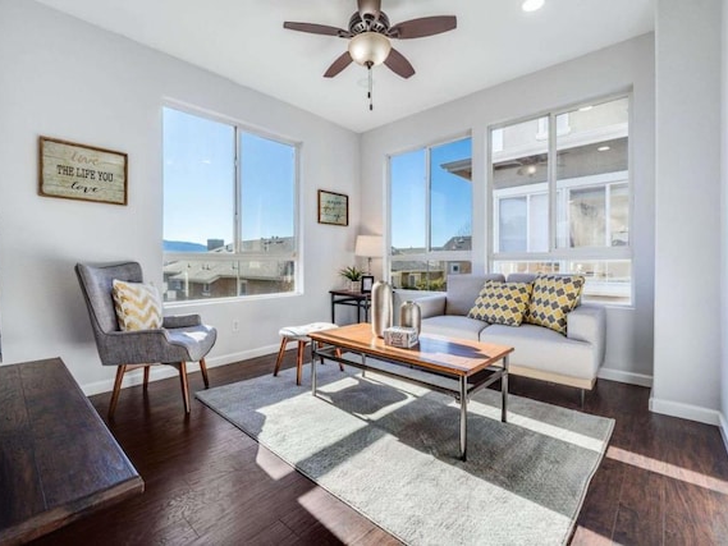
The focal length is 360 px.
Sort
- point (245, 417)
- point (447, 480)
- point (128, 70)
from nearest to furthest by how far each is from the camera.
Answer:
point (447, 480) → point (245, 417) → point (128, 70)

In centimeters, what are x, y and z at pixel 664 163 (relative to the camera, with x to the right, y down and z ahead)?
(199, -73, 248)

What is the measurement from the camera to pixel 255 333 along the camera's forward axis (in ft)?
12.6

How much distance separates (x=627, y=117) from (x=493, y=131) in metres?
1.17

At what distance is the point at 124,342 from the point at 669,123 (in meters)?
3.85

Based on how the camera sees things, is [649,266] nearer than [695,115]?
No

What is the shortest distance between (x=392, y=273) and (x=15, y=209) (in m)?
3.77

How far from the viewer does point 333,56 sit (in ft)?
10.6

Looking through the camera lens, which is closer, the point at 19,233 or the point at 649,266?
the point at 19,233

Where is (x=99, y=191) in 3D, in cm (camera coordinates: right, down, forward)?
(-205, -63, 275)

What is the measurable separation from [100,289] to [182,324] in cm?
65

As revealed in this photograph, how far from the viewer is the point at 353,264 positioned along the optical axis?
5.01 meters

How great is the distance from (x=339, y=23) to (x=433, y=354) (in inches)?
98.3

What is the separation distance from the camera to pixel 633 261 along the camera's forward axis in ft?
10.3

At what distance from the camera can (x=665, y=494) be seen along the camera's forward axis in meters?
1.65

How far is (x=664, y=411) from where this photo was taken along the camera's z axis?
250cm

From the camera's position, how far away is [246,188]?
3870mm

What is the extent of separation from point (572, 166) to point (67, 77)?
4266 mm

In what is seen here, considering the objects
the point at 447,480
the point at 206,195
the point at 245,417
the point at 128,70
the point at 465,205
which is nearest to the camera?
the point at 447,480

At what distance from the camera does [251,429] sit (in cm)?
218

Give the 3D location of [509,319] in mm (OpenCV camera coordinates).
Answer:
(1250, 396, 3185)

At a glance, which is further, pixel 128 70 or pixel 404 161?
pixel 404 161

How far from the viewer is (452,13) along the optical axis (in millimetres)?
2656
